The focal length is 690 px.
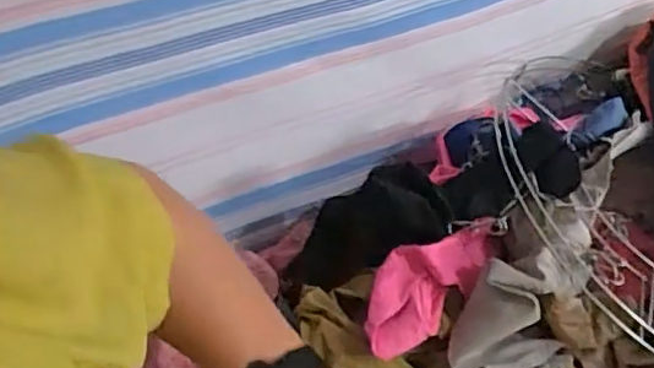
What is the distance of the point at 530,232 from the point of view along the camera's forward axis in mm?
583

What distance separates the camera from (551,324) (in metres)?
0.543

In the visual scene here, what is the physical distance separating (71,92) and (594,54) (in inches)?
22.14

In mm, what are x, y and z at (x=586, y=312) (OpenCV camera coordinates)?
(203, 100, 547)

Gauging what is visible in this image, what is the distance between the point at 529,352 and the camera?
1.793ft

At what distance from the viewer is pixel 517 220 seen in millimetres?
583

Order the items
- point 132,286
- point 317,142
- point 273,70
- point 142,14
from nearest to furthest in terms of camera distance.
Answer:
point 132,286 → point 142,14 → point 273,70 → point 317,142

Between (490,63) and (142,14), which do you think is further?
(490,63)

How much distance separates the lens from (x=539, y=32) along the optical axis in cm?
72.6

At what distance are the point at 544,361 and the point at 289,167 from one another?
0.294 metres

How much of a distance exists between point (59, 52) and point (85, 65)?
22 millimetres

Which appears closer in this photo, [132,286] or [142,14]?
[132,286]

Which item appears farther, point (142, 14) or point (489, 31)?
point (489, 31)

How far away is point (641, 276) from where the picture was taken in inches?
21.89

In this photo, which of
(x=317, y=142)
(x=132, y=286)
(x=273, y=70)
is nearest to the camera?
(x=132, y=286)

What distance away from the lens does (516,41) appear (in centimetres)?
72.0

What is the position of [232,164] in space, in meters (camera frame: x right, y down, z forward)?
(-0.090, -0.018, 0.654)

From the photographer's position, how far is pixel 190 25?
55.2cm

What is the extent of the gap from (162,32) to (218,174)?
0.519ft

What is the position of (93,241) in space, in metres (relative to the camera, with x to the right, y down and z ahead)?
(-0.109, 0.027, 0.324)

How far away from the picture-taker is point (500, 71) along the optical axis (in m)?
0.732

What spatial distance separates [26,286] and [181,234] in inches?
5.61

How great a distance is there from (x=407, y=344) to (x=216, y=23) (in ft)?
0.978
